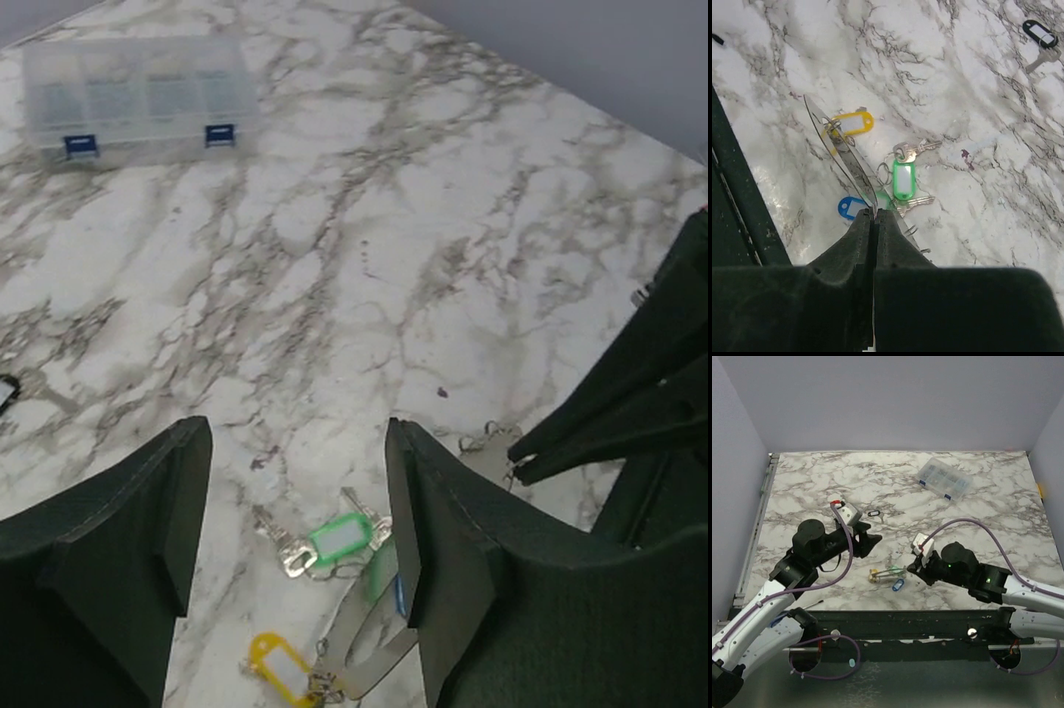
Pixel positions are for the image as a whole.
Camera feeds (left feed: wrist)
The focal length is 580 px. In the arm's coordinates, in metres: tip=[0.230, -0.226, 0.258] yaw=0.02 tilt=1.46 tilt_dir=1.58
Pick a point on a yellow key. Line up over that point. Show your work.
Yellow key: pixel (272, 654)
Going straight down, the gripper lands at: (267, 609)
Error right in the picture ~ 0.004 m
Error up in the picture ~ -0.024 m
Picture right, in the arm's axes = (cos(yaw), sin(yaw)) = (cos(0.02), sin(0.02)) = (1.000, 0.020)
Picture up, in the arm's axes = (-sin(yaw), cos(yaw)) = (-0.020, 1.000)
Move = error right * picture right + error up * picture up = 0.004 * (1.000, 0.020) + (-0.024) * (-0.020, 1.000) = (0.004, -0.024) m
New position = tip + move = (0.230, -0.226) + (0.004, -0.024) = (0.234, -0.250) m
Length of the move = sqrt(0.004**2 + (-0.024)**2) = 0.024 m
Lined up before moving (within 0.02 m)? 0.024 >= 0.02, so no
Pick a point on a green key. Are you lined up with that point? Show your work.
Green key: pixel (333, 540)
Going straight down, the gripper lands at: (267, 609)
Error right in the picture ~ 0.041 m
Error up in the picture ~ 0.043 m
Picture right, in the arm's axes = (cos(yaw), sin(yaw)) = (cos(0.02), sin(0.02)) = (1.000, 0.020)
Picture up, in the arm's axes = (-sin(yaw), cos(yaw)) = (-0.020, 1.000)
Move = error right * picture right + error up * picture up = 0.041 * (1.000, 0.020) + 0.043 * (-0.020, 1.000) = (0.040, 0.044) m
New position = tip + move = (0.230, -0.226) + (0.040, 0.044) = (0.270, -0.182) m
Length of the move = sqrt(0.040**2 + 0.044**2) = 0.059 m
Lined up (within 0.02 m)? 0.059 >= 0.02, so no
